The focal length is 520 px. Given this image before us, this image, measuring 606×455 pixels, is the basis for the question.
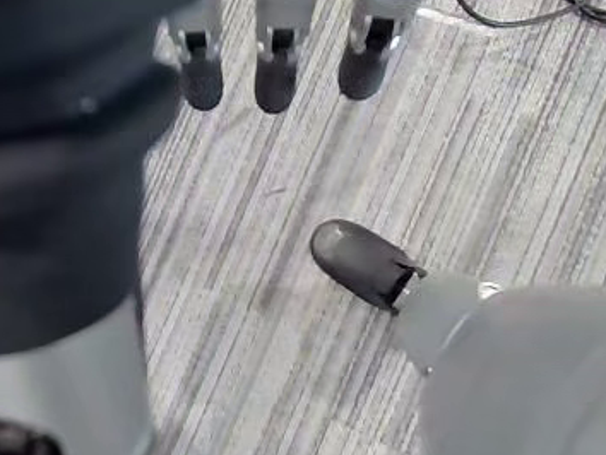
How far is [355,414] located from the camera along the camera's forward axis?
598mm

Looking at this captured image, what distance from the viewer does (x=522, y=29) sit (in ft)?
1.958

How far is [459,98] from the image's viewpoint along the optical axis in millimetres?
603

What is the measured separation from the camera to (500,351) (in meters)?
0.232

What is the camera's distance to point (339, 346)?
0.605 meters

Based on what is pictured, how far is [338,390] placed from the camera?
1.977 ft

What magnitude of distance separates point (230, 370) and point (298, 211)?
202 millimetres

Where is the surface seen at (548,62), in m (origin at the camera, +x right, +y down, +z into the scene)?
(0.276, -0.187, 0.591)

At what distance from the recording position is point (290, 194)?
0.624m

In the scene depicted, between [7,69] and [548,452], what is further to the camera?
[548,452]

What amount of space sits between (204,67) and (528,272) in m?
0.516

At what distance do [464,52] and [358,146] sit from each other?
164mm

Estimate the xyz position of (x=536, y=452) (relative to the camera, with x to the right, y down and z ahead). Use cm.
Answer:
(7.3, 7.0, 17.5)

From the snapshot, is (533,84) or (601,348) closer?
(601,348)

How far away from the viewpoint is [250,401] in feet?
2.018

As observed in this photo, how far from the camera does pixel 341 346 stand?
0.605m

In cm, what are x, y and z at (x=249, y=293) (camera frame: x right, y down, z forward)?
(-6.5, 7.7, 62.4)

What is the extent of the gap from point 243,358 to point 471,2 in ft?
1.631

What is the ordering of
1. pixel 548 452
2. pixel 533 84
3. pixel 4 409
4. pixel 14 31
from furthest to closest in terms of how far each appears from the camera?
pixel 533 84
pixel 548 452
pixel 4 409
pixel 14 31

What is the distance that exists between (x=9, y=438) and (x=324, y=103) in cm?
59.2

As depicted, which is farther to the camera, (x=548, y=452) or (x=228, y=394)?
(x=228, y=394)

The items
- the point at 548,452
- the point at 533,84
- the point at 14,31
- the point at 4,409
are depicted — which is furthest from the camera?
the point at 533,84

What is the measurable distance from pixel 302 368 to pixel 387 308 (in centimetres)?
12.3
